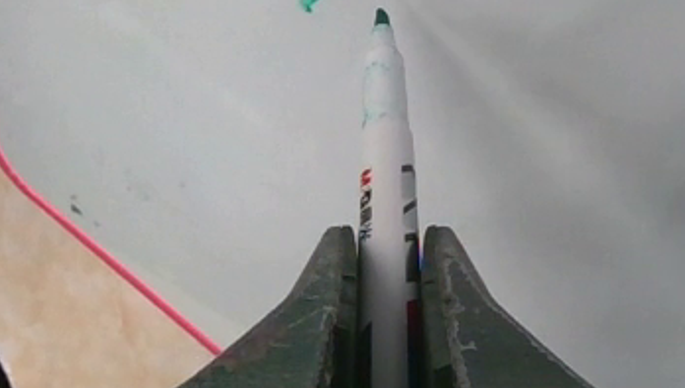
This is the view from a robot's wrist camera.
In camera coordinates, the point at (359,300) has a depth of 0.109 m.
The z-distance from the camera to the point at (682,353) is 0.188 m.
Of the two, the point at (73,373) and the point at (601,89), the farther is the point at (73,373).
